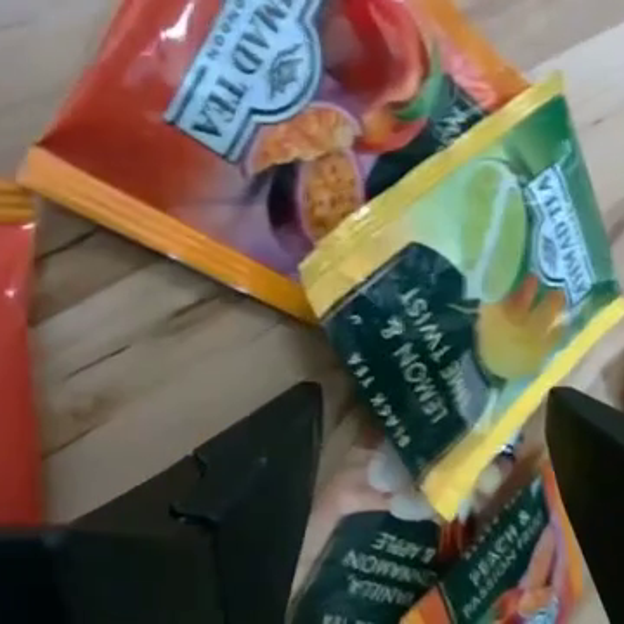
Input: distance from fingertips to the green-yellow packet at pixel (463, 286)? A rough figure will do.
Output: 1 inch.
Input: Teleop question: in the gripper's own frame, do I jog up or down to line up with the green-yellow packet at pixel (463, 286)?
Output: Move up.
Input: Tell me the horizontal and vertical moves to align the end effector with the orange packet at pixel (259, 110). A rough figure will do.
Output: 1 inch to the left, then 2 inches up.
